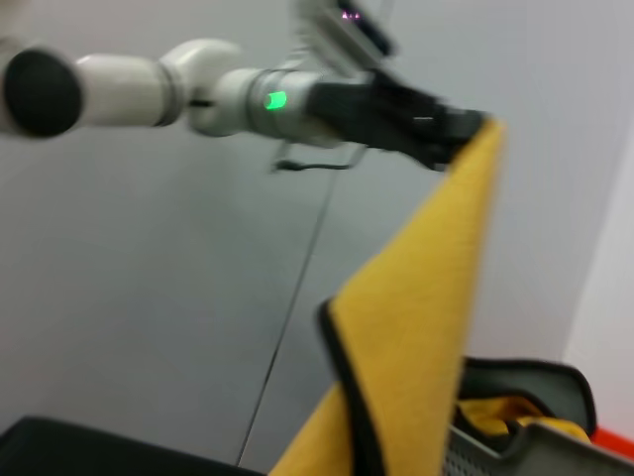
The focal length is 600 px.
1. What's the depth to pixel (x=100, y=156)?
67.2 centimeters.
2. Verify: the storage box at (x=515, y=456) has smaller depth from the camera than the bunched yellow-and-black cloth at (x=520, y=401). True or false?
True.
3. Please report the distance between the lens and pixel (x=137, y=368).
69.3 centimeters.
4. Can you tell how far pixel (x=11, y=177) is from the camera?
64.9 centimeters.
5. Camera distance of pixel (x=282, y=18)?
71.5 centimeters.
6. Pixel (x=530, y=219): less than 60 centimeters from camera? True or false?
False.
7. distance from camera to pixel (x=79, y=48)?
66.1 centimeters.
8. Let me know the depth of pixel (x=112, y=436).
66.7 centimeters.
